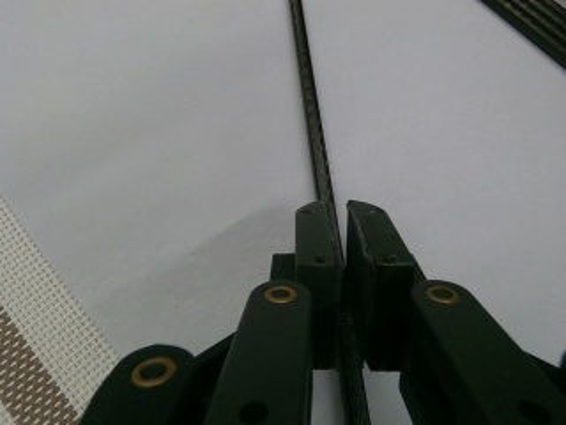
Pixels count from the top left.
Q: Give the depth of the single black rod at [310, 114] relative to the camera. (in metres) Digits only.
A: 0.128
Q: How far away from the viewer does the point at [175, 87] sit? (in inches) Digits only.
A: 5.1
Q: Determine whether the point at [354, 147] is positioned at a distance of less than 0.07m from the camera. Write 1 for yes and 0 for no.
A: 0
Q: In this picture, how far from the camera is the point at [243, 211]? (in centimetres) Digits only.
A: 11.7
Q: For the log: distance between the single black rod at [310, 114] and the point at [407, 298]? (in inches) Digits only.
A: 3.0
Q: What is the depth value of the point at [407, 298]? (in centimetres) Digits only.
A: 7.4
